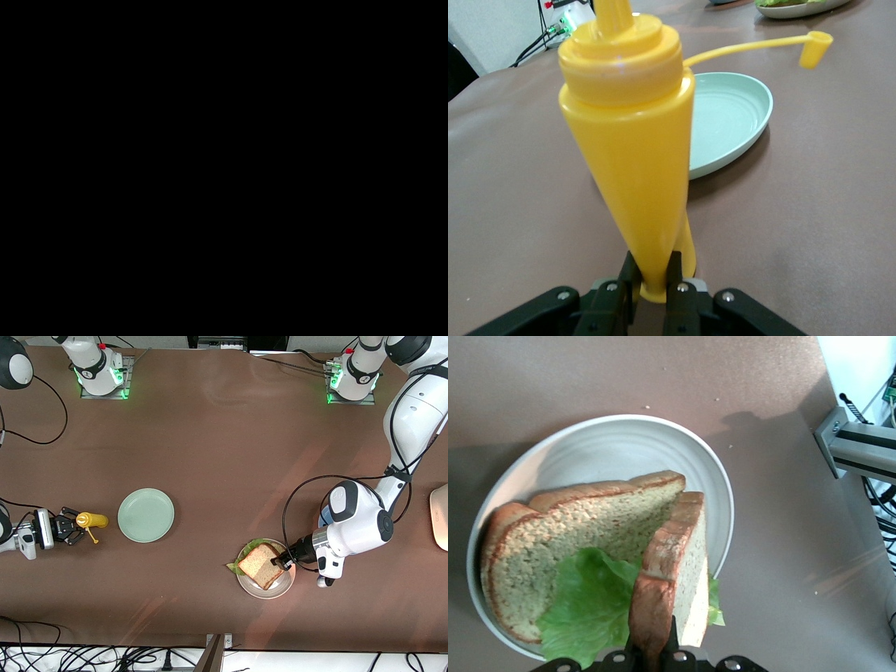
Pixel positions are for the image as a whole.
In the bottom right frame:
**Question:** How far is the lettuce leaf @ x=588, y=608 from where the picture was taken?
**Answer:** 19.8 cm.

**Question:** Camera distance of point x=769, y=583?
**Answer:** 39.7 cm.

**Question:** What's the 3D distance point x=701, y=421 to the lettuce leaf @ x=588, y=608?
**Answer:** 16.6 cm.

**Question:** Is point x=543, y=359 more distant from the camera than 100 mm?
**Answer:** Yes.

